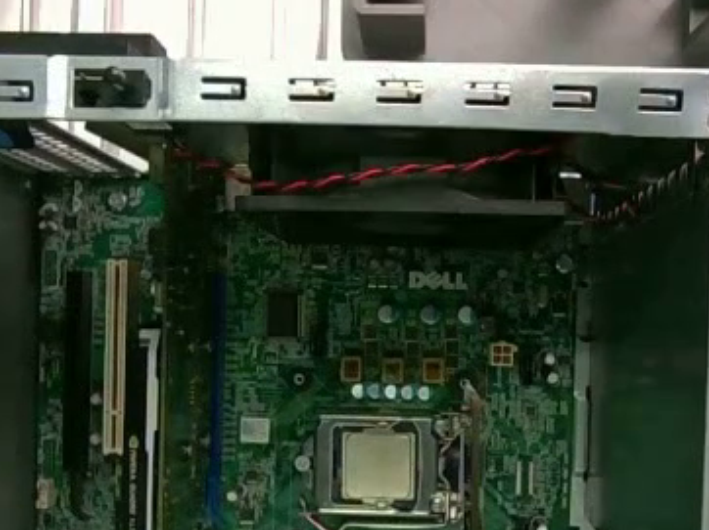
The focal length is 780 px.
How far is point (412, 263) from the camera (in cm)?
35.1
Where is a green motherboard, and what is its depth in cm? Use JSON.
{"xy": [277, 415], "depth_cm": 35.2}
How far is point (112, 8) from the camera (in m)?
0.36
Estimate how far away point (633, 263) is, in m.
0.29
